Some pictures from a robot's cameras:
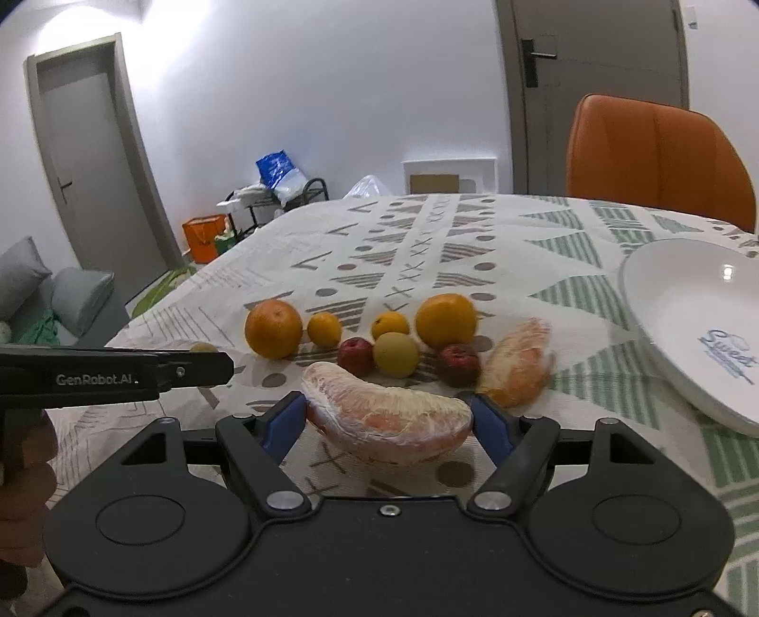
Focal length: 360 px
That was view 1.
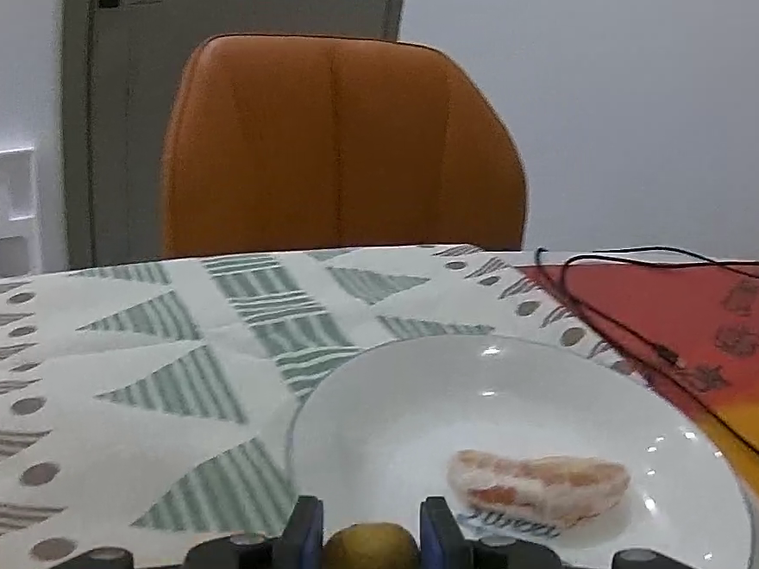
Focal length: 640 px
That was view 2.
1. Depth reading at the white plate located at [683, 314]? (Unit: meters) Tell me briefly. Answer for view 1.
0.195 m, roughly.
